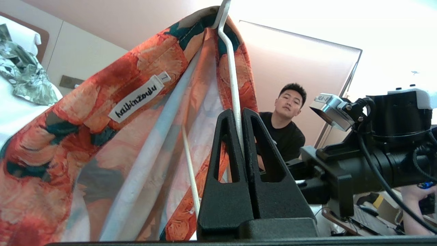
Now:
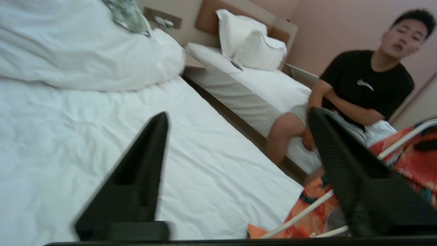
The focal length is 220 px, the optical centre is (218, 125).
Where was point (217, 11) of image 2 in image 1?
hidden
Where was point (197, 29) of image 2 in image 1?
hidden
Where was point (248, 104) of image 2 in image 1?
hidden
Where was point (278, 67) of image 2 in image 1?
hidden
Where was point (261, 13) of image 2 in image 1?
hidden
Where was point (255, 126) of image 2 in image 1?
hidden
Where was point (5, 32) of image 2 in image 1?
out of view
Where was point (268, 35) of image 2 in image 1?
hidden
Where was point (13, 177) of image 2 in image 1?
out of view
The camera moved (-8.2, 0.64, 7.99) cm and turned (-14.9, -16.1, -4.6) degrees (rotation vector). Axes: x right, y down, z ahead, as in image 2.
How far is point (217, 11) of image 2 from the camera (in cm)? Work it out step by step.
In image 1: hidden, so can't triangulate
Depth by eye ≈ 193.0 cm
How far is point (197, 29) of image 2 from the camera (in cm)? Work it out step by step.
In image 1: hidden, so can't triangulate
Depth by eye ≈ 195.1 cm
